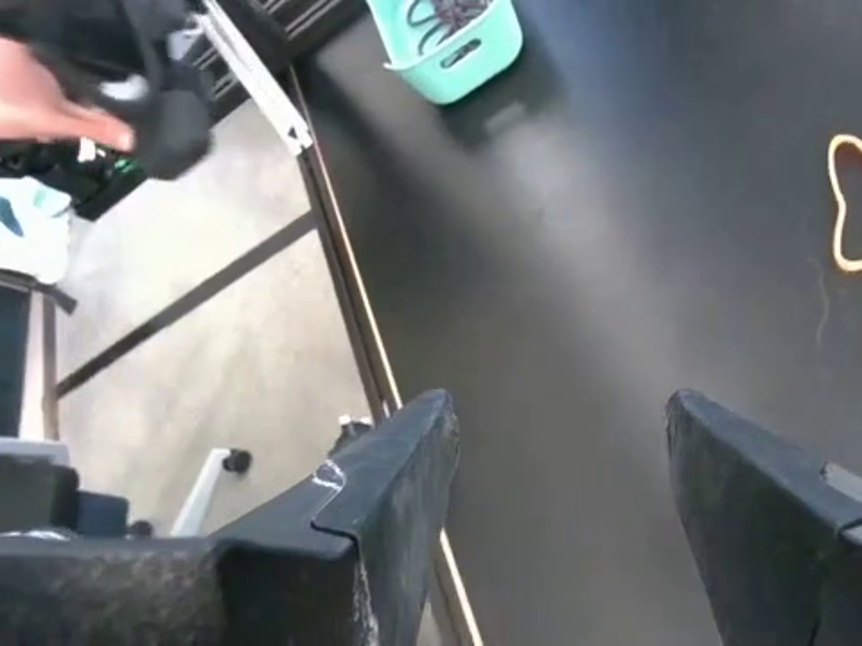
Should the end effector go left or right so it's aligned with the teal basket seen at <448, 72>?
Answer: left
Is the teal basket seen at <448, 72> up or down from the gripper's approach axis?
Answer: up
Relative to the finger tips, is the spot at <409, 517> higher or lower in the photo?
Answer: lower
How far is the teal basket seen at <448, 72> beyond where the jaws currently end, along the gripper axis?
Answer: 14.1 in
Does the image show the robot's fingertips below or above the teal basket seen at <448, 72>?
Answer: below
